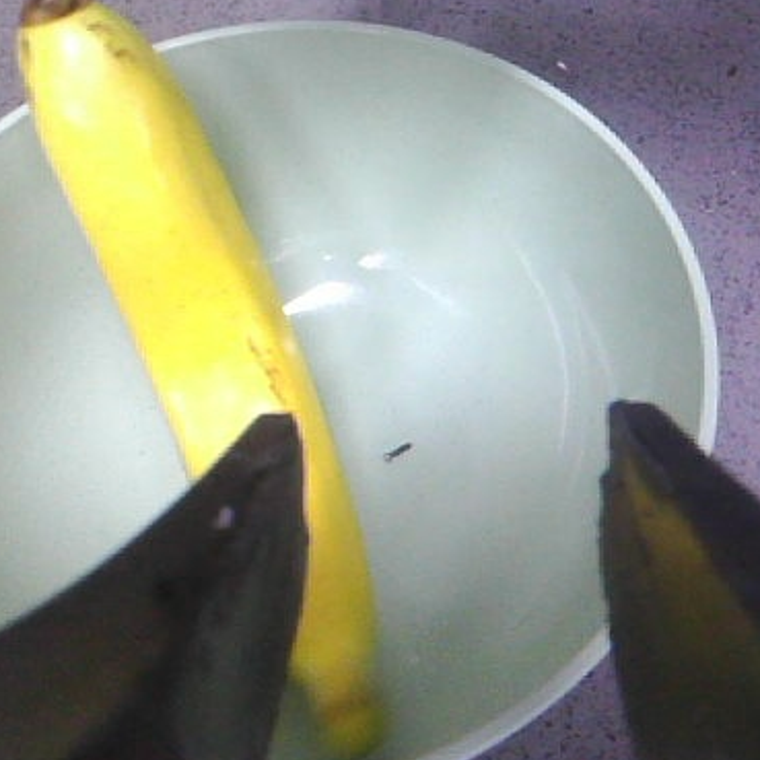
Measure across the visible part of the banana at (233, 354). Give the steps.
Physical size ≈ 3.8 cm
Endpoints: (156, 390), (291, 329)
Size in the image = √((291 - 156)² + (390 - 329)²) = 148 px
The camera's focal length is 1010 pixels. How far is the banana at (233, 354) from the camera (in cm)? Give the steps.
Depth = focal length × physical size / size in the image = 1010 × 3.8 / 148 = 25.9 cm
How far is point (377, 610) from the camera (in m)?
0.259
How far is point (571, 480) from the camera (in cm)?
26.9
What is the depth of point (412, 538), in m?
0.278
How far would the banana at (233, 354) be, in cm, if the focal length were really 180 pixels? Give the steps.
Depth = focal length × physical size / size in the image = 180 × 3.8 / 148 = 4.6 cm
